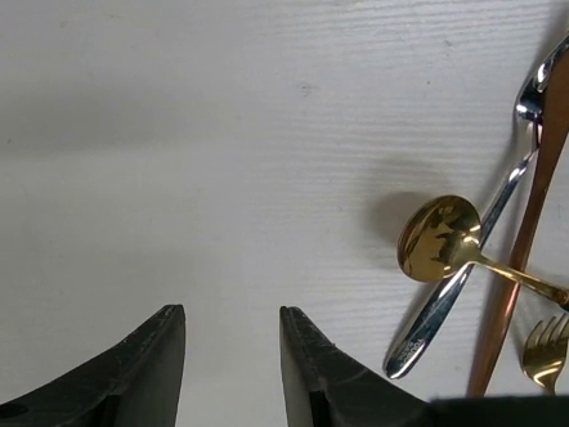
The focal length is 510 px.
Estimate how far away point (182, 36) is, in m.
0.20
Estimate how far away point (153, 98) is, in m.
0.21
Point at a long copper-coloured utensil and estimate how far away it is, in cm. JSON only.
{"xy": [563, 93], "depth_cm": 20.9}
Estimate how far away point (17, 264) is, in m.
0.23
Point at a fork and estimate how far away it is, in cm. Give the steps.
Position in the image: (546, 345)
Edges: (526, 342), (567, 353)
Size in pixels = √((567 − 526)² + (353 − 342)²) = 42 px
Real size ≈ 2.2 cm
Distance from the camera = focal length × real size / size in pixels = 510 × 2.2 / 42 = 26.7 cm
